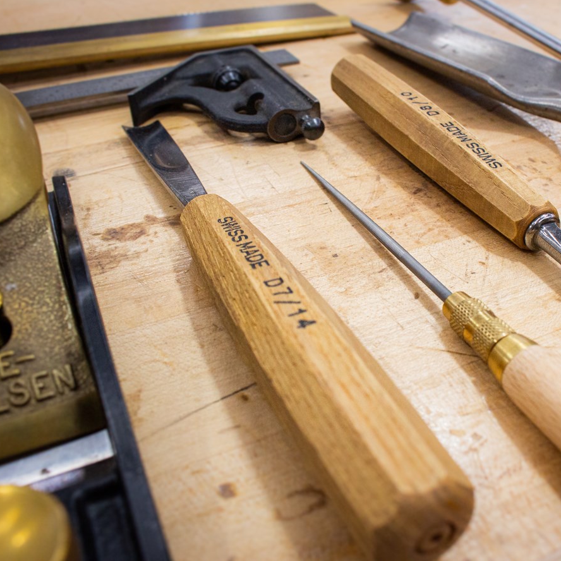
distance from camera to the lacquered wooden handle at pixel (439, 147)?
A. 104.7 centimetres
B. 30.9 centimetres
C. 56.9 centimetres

B.

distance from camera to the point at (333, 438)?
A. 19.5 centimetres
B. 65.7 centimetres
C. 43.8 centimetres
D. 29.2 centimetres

A.

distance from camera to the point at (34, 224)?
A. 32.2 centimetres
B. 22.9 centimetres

B.

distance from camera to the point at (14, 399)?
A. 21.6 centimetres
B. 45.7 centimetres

A.

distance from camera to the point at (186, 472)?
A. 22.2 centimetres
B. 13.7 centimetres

A.

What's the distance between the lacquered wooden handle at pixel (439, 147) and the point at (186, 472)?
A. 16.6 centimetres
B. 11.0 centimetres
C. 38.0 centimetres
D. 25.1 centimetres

A.

